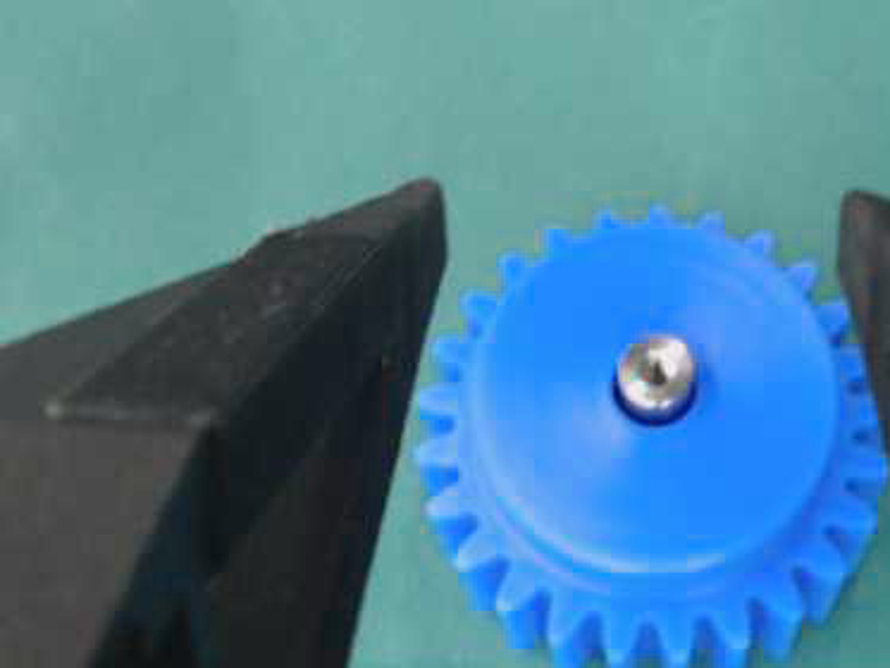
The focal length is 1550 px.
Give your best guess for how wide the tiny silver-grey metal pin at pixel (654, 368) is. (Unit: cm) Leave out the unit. 1.2
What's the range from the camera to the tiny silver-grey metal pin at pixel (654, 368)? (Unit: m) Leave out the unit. 0.247
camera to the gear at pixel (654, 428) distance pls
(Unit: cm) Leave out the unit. 24.6
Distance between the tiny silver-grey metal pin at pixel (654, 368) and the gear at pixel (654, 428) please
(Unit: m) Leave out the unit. 0.009
